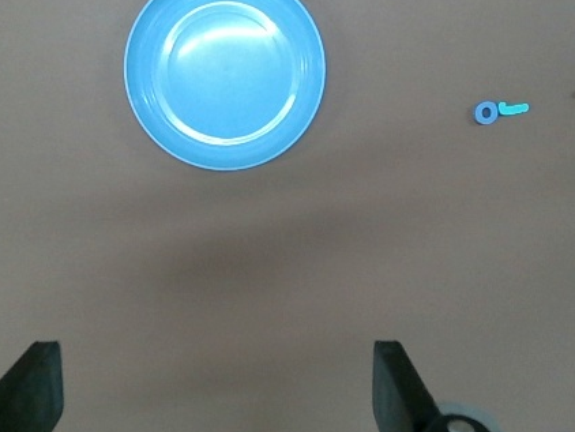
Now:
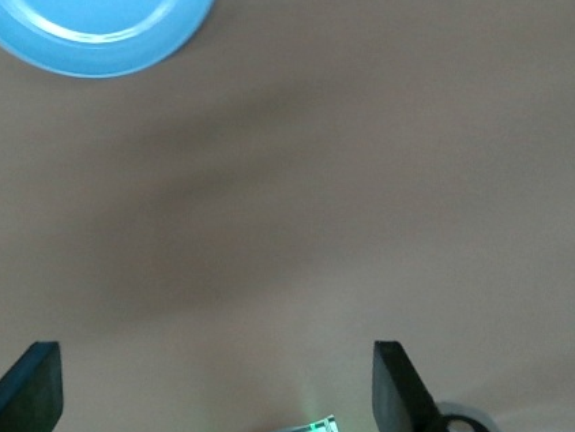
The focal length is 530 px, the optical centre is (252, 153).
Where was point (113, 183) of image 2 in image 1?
[208, 259]
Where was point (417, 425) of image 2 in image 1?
on the gripper
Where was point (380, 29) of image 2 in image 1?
[435, 157]
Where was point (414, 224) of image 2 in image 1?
[457, 329]
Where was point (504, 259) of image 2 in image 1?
[540, 375]
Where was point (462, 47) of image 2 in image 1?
[501, 178]
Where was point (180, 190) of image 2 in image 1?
[261, 272]
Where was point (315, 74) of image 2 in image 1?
[381, 187]
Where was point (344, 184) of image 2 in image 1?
[398, 284]
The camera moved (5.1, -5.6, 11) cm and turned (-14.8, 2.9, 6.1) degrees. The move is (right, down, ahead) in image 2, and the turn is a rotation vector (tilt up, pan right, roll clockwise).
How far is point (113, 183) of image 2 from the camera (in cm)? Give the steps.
Same point in image 1: (208, 259)
Lens distortion: small
Corrected for the turn = (208, 259) rotated by (14.8, -2.9, -6.1) degrees = (186, 127)
Disparity in x = 186 - 113 = 73 px
Pixels from centre = 186 - 252 = -66 px
Depth = (focal length * move right - pixels from centre * move ahead) / disparity = (530 * 5.1 - (-66) * 11) / 73 = (2703 - (-726)) / 73 = 3429 / 73 = 47.0 cm
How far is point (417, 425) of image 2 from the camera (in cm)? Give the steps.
Same point in image 1: it moves with the camera, so can't triangulate
Depth by eye: about 11.3 cm
